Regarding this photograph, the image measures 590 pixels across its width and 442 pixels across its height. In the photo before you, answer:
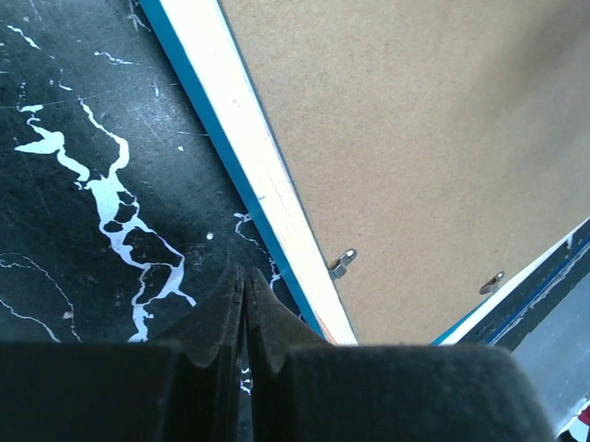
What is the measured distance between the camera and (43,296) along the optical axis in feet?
0.428

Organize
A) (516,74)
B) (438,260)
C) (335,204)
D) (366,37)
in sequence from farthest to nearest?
(438,260) > (516,74) > (335,204) > (366,37)

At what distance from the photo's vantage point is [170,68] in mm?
127

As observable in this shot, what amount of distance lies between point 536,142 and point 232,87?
0.194 metres

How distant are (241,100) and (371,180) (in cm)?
7.5

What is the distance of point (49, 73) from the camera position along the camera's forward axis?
10.8 cm

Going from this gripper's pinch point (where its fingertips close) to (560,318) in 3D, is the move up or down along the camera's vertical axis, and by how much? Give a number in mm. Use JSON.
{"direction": "down", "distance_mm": 86}

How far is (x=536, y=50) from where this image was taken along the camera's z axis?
21.0 cm

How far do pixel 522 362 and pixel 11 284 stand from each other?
1.594 feet

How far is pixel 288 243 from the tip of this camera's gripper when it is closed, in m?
0.032

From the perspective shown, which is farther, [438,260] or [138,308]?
[438,260]

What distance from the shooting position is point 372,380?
3.2 cm

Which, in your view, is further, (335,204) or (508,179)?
(508,179)

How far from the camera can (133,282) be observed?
0.488ft

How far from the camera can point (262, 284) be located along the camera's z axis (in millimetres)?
121

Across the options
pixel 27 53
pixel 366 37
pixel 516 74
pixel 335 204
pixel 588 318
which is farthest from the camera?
pixel 588 318

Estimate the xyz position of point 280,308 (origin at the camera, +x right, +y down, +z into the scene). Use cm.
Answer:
(-0.4, 2.2, 10.0)

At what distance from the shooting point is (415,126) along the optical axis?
0.187 m

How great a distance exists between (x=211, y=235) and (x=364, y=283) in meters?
0.092

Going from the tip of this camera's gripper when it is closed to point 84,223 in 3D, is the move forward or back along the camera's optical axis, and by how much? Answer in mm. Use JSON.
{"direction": "back", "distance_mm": 19}

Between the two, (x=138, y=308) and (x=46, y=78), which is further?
(x=138, y=308)

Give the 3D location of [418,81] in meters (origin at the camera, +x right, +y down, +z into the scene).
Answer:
(0.052, -0.059, 0.176)

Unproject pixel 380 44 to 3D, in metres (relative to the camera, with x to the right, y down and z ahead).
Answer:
(0.033, -0.068, 0.158)

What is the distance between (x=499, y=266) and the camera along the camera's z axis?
0.280 meters

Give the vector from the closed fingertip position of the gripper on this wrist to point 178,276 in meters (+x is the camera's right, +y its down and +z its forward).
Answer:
(-0.029, 0.004, 0.012)

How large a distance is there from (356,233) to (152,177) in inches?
3.95
